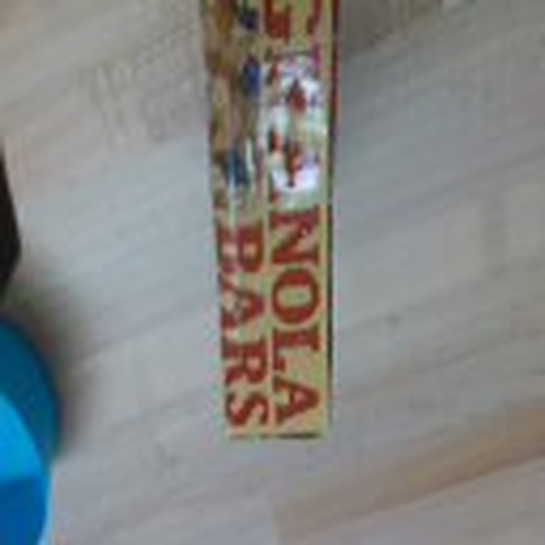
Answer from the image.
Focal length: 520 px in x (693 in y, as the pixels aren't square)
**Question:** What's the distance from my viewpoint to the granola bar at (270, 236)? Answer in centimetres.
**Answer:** 14.0 centimetres.

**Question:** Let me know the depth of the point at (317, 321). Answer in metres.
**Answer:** 0.145 metres.

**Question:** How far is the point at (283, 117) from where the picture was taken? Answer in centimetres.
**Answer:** 13.0 centimetres.

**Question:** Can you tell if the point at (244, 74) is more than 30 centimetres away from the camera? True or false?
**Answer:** False.

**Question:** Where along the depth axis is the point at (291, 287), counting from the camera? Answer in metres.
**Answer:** 0.143 metres.

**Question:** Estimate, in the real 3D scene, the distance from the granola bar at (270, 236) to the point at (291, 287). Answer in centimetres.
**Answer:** 1.2 centimetres.

